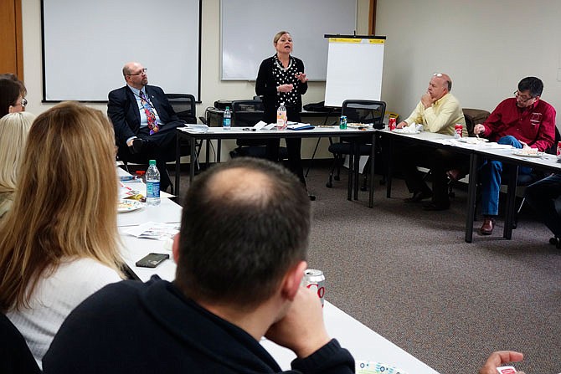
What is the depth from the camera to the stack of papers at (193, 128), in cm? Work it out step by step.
Edges: (181, 127), (208, 128)
True size across the line of sight ≈ 23.8 cm
Size in the image = √((208 - 181)² + (128 - 127)²) = 27 px
Focal length ≈ 670 px
Distance = focal length × true size / size in the image = 670 × 23.8 / 27 = 590.6 cm
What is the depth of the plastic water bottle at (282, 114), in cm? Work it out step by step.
Edges: (282, 102), (281, 129)
True size across the line of sight ≈ 23.7 cm
Size in the image = √((282 - 281)² + (129 - 102)²) = 27 px
Distance = focal length × true size / size in the image = 670 × 23.7 / 27 = 588.1 cm
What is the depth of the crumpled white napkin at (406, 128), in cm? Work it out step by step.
Edges: (395, 128), (423, 128)
True size across the line of sight ≈ 25.4 cm
Size in the image = 423 - 395 = 28 px
Distance = focal length × true size / size in the image = 670 × 25.4 / 28 = 607.8 cm
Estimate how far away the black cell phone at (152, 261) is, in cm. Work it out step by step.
Edges: (135, 265), (169, 255)
True size across the line of sight ≈ 11.8 cm
Size in the image = √((169 - 135)² + (265 - 255)²) = 35 px
Distance = focal length × true size / size in the image = 670 × 11.8 / 35 = 225.9 cm
